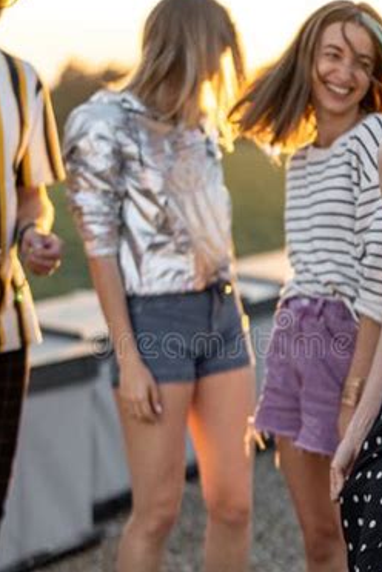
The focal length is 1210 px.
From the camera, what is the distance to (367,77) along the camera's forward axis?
2805 millimetres

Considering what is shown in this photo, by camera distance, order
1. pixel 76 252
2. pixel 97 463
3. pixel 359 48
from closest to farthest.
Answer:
pixel 359 48 → pixel 97 463 → pixel 76 252

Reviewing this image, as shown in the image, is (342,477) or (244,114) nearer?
(342,477)

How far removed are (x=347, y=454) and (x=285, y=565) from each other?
2.12 meters

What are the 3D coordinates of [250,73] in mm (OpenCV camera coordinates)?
(153, -550, 3136)

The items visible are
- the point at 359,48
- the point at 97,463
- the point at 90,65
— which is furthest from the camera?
the point at 90,65

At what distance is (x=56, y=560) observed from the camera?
435 centimetres

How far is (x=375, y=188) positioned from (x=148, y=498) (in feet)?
3.29

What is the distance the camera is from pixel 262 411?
2936 millimetres

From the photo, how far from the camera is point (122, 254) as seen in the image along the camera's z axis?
3033mm

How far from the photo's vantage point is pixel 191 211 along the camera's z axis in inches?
119

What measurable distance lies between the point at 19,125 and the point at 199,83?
1.49ft

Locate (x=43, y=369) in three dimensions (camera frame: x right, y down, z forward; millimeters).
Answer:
(-504, 288, 4145)

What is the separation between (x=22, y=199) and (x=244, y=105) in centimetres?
62

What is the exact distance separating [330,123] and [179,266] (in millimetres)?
511

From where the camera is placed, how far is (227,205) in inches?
123

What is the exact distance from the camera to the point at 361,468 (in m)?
2.33

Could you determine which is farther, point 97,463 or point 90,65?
point 90,65

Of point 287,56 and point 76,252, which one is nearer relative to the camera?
point 287,56

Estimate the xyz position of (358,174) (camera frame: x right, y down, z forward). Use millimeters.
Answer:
(379, -253, 2742)

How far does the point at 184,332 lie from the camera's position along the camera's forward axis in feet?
9.89

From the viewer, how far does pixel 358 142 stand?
2.76 metres

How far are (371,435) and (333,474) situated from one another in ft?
0.53
